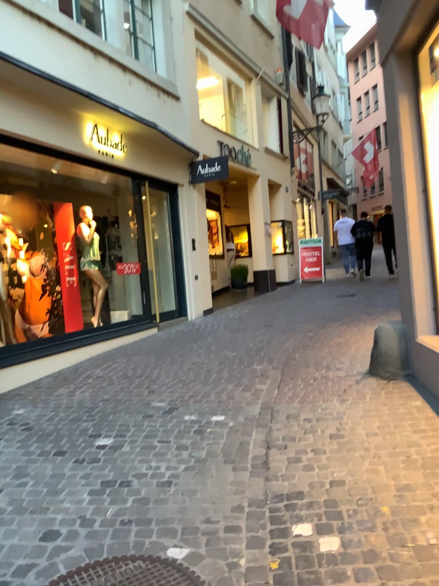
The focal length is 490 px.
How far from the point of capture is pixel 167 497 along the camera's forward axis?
255 centimetres

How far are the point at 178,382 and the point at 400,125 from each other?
2953 millimetres

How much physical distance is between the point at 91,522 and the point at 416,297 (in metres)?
2.83

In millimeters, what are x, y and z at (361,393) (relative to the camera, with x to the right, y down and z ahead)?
(1137, 853, 3885)

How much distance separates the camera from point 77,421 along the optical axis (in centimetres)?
372

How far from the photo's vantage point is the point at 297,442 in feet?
10.3

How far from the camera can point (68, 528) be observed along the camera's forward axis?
228cm

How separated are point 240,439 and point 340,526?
1145 millimetres

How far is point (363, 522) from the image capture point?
2.18m

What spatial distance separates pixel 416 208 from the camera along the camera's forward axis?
3.77 m

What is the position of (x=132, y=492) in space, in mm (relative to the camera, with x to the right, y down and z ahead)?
(-458, 1096, 2602)

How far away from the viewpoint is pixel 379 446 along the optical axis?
2920 millimetres

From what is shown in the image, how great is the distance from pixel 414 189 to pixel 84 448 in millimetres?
3051

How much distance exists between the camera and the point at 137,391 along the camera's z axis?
175 inches

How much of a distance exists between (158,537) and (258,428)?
134cm

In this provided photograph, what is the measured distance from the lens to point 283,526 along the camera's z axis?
2219 mm

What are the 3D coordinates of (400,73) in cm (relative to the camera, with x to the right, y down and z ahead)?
(140, -164, 376)
